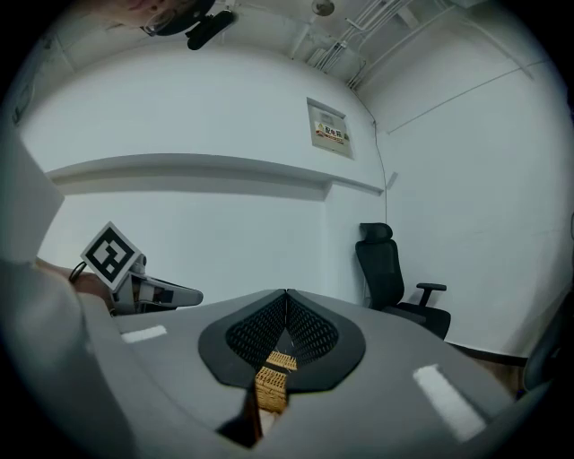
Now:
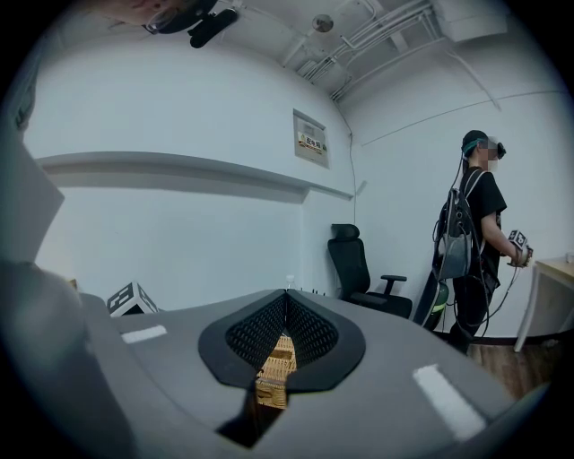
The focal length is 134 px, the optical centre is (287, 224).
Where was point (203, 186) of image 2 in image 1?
[212, 185]
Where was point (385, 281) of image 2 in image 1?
[421, 291]
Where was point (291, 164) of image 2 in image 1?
[308, 155]
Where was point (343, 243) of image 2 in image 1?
[373, 245]
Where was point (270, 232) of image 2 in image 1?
[288, 234]
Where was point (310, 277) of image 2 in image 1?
[335, 284]
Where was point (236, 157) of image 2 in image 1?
[245, 151]
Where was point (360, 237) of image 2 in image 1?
[392, 238]
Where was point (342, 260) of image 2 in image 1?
[372, 266]
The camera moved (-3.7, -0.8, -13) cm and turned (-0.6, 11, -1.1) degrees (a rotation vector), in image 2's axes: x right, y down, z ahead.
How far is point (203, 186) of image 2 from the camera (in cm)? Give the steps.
In image 1: (212, 185)
Lens distortion: too large to triangulate
Depth ~ 75.1 cm
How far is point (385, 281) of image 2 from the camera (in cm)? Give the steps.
In image 1: (421, 291)
Lens distortion: too large to triangulate
Depth ~ 116.8 cm
